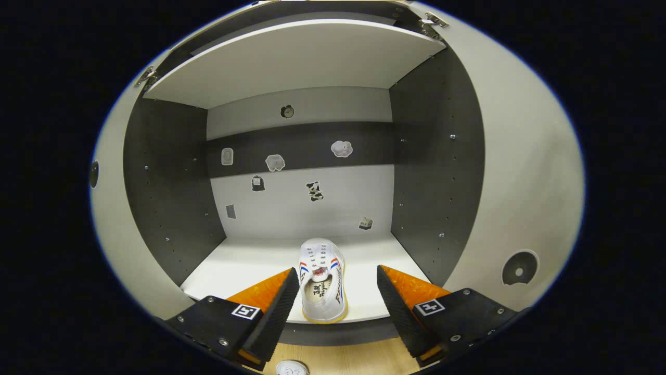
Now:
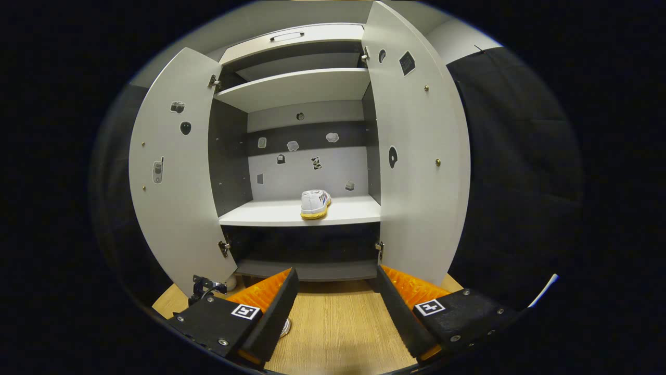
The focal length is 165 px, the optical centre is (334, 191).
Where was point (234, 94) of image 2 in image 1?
[177, 79]
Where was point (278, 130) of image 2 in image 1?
[252, 135]
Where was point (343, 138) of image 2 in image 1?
[359, 150]
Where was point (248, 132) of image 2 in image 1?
[207, 139]
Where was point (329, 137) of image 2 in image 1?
[337, 148]
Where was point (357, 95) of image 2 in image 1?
[385, 80]
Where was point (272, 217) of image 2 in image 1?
hidden
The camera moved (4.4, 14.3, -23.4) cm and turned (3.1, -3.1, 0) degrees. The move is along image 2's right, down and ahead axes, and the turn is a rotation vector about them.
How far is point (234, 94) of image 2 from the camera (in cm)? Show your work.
Same point in image 1: (177, 79)
Lens distortion: too large to triangulate
Depth ≈ 36.8 cm
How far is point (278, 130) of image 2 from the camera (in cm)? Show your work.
Same point in image 1: (252, 135)
Lens distortion: too large to triangulate
Depth ≈ 59.3 cm
